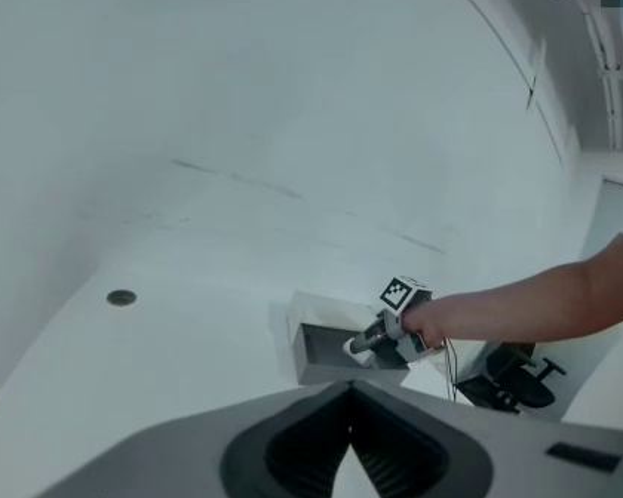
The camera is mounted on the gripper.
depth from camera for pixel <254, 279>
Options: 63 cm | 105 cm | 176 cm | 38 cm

63 cm

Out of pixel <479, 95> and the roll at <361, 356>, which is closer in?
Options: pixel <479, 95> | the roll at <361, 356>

the roll at <361, 356>

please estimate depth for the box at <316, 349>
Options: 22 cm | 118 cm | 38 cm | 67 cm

38 cm

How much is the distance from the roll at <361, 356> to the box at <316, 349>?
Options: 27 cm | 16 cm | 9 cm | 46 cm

9 cm

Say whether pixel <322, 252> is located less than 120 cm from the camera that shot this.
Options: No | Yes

Yes

